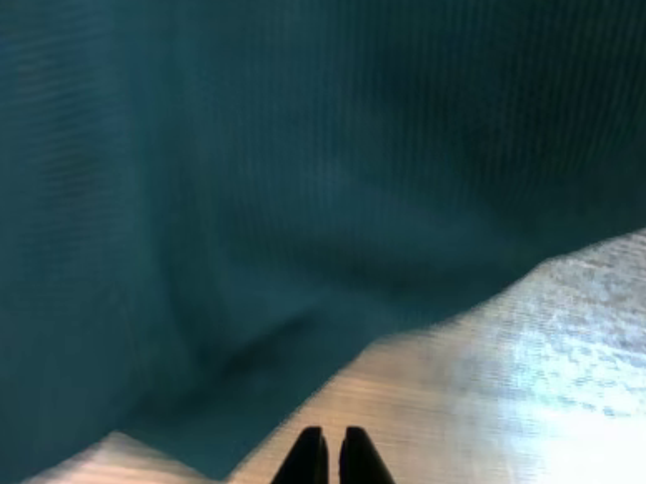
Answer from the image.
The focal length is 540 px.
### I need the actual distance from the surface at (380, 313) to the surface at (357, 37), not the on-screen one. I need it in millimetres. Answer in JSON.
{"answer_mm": 66}

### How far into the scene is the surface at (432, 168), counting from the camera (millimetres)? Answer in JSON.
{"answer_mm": 119}

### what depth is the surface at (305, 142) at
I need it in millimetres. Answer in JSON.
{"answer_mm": 116}

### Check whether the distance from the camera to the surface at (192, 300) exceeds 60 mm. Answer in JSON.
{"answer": true}

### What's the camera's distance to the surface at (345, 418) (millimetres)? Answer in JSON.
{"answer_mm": 157}

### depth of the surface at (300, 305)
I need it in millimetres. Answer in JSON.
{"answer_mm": 134}

